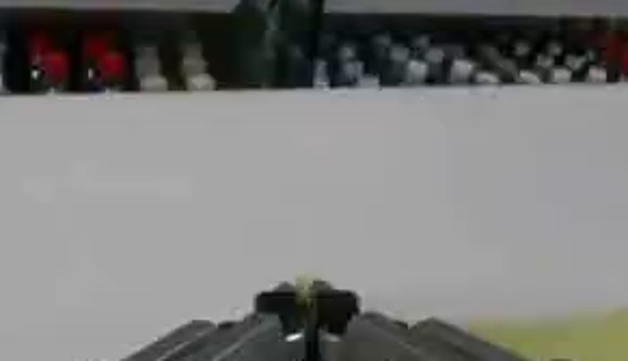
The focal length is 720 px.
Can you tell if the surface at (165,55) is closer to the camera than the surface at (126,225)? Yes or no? No
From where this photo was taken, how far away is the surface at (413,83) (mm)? Maybe 1145 mm.
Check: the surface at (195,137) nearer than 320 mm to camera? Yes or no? No
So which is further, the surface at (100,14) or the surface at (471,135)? The surface at (100,14) is further.
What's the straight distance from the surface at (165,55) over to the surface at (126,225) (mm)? Somewhere around 833 mm.
